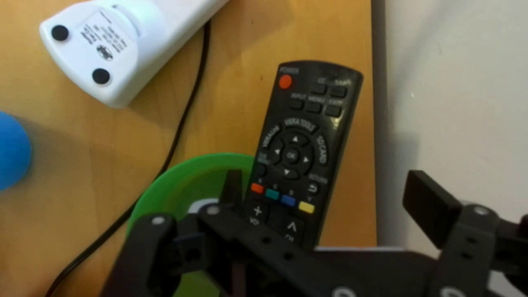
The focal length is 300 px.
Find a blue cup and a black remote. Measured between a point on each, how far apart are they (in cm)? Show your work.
Blue cup: at (15, 145), depth ≈ 19.0 cm
Black remote: at (318, 86), depth ≈ 16.7 cm
Difference across the image ≈ 18.9 cm
Depth difference = 19.0 - 16.7 = 2.3 cm
Total distance = √(difference across the image² + depth difference²) = √(18.9² + 2.3²) = 19.0 cm
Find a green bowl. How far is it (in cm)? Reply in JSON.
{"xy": [189, 184], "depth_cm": 22.5}
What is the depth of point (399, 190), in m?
0.251
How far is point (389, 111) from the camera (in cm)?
25.5
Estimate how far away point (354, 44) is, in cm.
23.9
